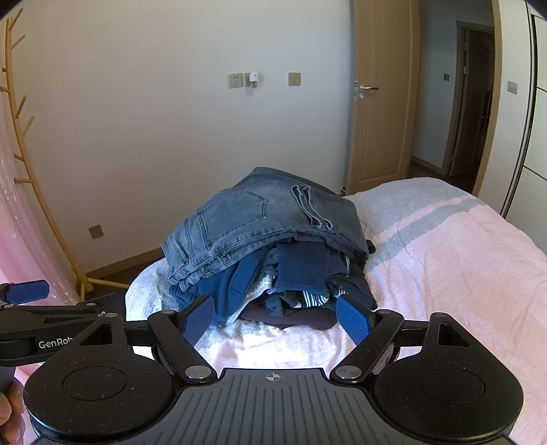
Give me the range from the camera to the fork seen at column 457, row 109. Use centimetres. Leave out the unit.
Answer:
not in frame
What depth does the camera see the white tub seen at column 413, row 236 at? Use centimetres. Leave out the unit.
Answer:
not in view
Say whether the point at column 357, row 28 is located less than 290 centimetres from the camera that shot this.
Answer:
yes
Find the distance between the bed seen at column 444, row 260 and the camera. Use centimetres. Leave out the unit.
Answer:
67.6
